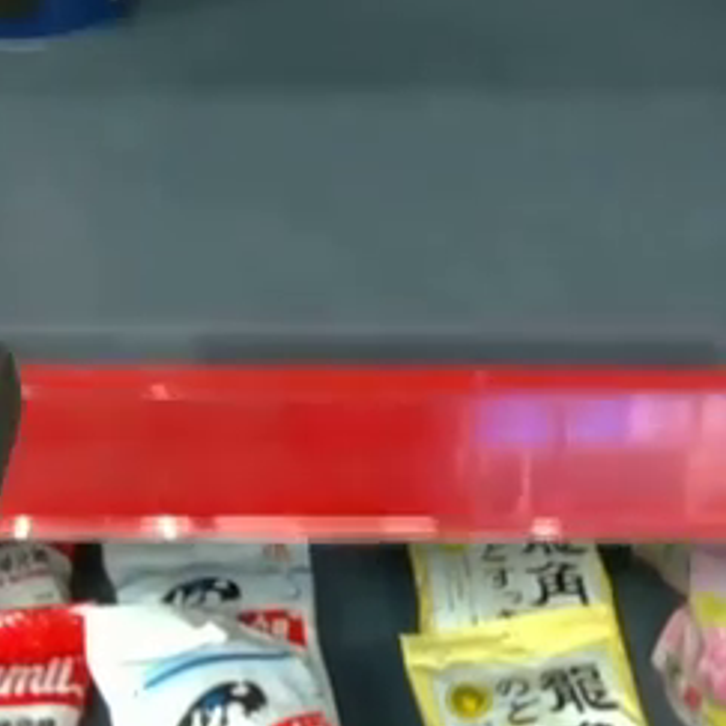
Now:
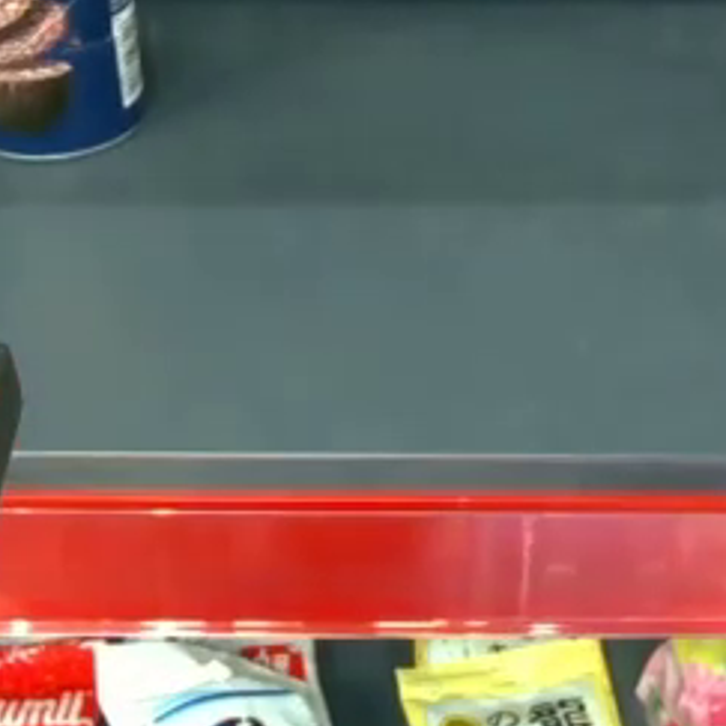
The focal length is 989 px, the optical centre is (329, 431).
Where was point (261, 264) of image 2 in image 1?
[255, 146]
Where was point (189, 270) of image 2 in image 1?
[176, 152]
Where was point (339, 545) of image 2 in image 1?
[341, 428]
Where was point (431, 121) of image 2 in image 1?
[441, 14]
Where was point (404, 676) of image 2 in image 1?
[409, 642]
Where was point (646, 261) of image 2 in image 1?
[680, 143]
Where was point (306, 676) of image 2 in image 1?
[305, 635]
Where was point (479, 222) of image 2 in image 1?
[494, 107]
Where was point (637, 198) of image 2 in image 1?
[667, 85]
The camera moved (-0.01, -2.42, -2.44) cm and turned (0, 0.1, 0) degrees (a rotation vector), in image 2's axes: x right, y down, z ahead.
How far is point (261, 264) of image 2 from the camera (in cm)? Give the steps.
In image 1: (255, 146)
Lens distortion: small
Corrected for the turn = (255, 146) rotated by (0, -0.1, 0) degrees = (253, 146)
Parallax in y = 146 - 264 = -118 px
Pixels from centre = 146 - 431 = -285 px
Depth = (focal length × move down - pixels from centre × move ahead) / parallax = (989 × (-2.42) - (-285) × (-2.44)) / (-118) = (-2393.38 - 695.4) / (-118) = -3088.78 / (-118) = 26.2 cm
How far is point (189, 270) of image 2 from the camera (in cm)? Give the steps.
In image 1: (176, 152)
Lens distortion: small
Corrected for the turn = (176, 152) rotated by (0, -0.1, 0) degrees = (174, 152)
Parallax in y = 152 - 270 = -118 px
Pixels from centre = 152 - 431 = -279 px
Depth = (focal length × move down - pixels from centre × move ahead) / parallax = (989 × (-2.42) - (-279) × (-2.44)) / (-118) = (-2393.38 - 680.76) / (-118) = -3074.14 / (-118) = 26.1 cm
